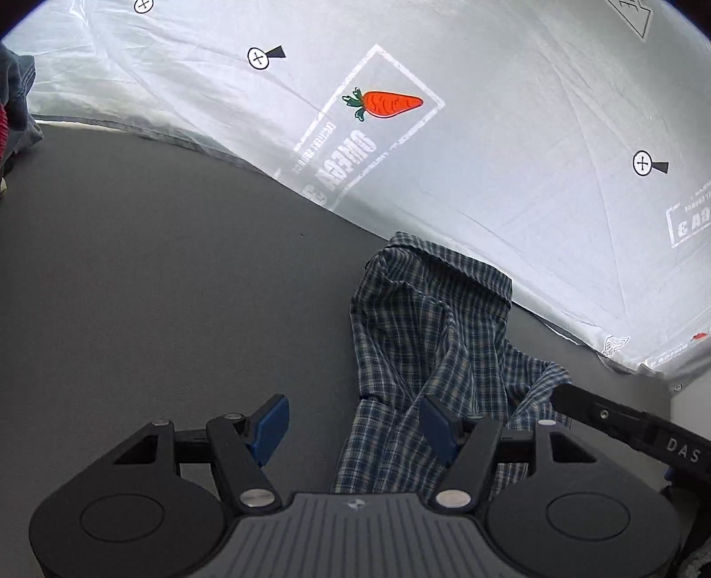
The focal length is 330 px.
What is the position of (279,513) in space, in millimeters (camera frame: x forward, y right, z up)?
(55, -14, -37)

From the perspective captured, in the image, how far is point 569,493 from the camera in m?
0.05

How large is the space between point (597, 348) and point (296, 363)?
58.4 centimetres

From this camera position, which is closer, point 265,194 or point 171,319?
point 171,319

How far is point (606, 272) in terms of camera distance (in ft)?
1.14

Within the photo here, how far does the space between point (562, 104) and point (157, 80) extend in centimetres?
44.0

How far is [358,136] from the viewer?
30.0cm

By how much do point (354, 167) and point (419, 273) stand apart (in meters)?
0.14

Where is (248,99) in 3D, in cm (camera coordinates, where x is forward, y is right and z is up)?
(28.9, -11.3, 23.8)

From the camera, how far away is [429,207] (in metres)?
0.35

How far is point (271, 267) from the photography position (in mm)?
298

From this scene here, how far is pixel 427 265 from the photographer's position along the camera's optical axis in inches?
13.33

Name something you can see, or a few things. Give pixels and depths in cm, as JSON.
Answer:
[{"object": "crinkled silver sheet", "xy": [489, 134], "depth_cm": 25.4}, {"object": "dark grey table", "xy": [156, 276], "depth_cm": 23.7}, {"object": "blue plaid shirt", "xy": [427, 329], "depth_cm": 28.9}]

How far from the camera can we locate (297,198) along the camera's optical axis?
1.238ft

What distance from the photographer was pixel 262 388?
0.746 feet

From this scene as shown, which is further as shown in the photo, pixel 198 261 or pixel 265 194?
pixel 265 194

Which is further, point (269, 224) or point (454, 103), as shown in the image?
point (269, 224)

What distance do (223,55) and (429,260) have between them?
31.9 centimetres
